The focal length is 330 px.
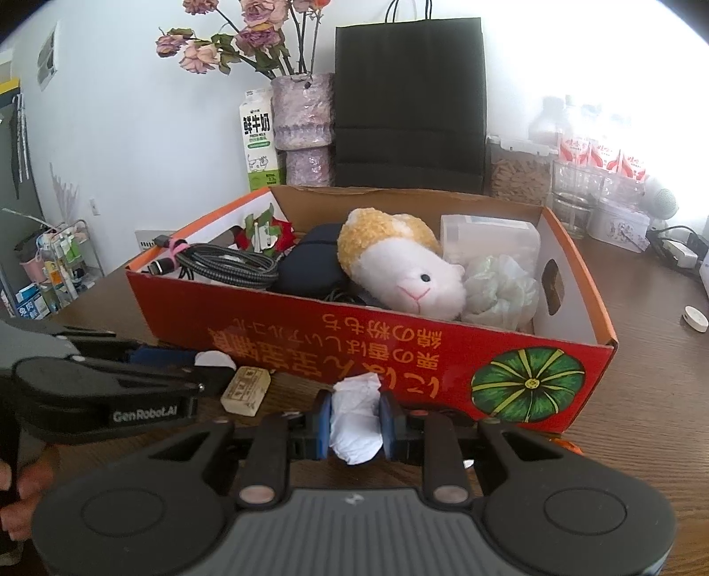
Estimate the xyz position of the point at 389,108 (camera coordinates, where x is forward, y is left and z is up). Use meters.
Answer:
(0.458, -0.055, 0.347)

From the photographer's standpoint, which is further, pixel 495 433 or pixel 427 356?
pixel 427 356

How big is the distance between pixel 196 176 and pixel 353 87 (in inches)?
23.65

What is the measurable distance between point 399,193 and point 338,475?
0.289 metres

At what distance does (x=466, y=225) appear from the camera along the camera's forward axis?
9.75 inches

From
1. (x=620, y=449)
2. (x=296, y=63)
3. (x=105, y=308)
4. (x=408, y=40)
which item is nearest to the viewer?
(x=620, y=449)

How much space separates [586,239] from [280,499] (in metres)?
0.534

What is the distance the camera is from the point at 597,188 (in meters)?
0.408

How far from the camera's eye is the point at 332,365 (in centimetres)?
18.7

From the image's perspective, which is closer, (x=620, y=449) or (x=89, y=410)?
(x=89, y=410)

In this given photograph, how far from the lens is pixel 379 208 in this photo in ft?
1.168

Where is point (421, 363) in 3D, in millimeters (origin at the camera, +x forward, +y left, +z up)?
(163, -33, -22)

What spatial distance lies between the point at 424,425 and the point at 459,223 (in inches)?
7.95

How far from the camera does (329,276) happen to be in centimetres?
27.2

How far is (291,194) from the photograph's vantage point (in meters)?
0.383

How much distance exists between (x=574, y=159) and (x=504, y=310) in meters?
0.422

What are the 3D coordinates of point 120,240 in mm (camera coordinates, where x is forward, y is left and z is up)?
(1182, 1065, 359)

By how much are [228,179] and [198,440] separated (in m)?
0.881

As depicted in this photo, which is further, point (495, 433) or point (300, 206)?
point (300, 206)

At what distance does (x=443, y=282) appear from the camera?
0.215 metres

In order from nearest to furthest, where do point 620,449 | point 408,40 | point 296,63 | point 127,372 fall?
point 127,372, point 620,449, point 408,40, point 296,63

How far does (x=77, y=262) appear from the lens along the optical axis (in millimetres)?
1197

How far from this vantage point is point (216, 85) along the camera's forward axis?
0.635 m
